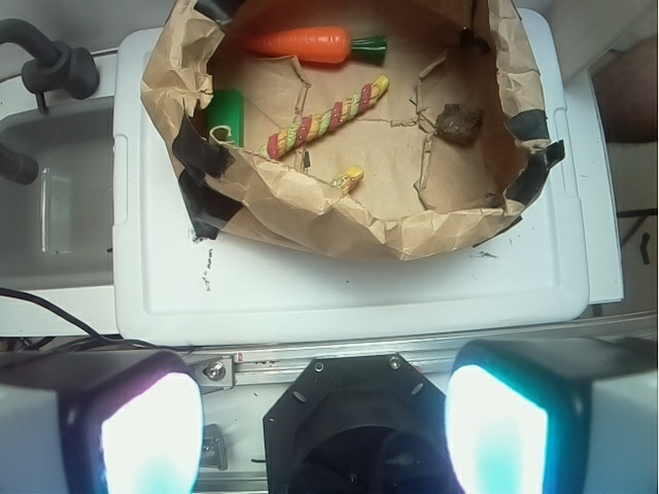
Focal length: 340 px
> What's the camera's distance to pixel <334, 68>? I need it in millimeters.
303 millimetres
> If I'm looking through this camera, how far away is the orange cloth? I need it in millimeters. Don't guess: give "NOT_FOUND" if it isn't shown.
NOT_FOUND
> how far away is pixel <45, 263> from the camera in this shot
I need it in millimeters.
306 millimetres
